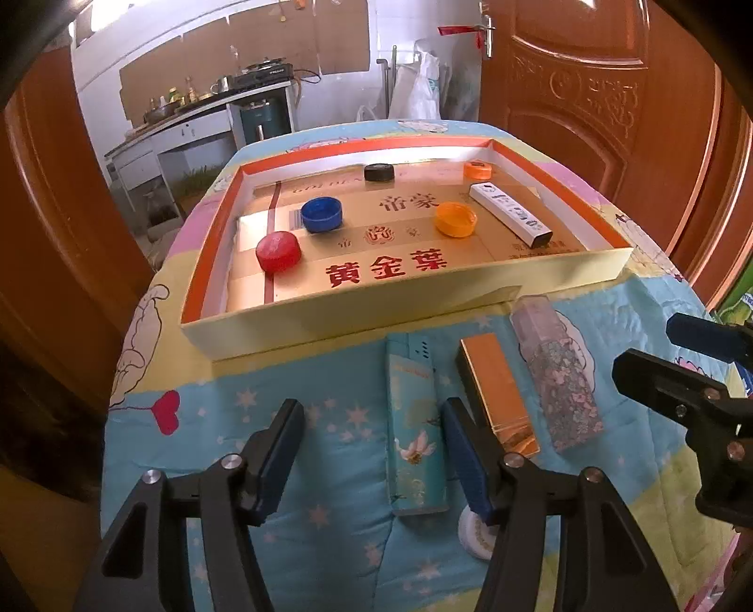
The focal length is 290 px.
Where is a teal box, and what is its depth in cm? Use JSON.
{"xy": [416, 433], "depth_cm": 10.8}
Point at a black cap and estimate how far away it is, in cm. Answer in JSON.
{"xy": [379, 172], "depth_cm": 24.4}
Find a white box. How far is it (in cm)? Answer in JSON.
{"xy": [510, 214], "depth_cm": 19.3}
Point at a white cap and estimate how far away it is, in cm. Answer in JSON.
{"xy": [475, 532], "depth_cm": 8.1}
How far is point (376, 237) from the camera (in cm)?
19.5
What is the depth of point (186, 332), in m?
0.118
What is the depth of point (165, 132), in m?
0.981
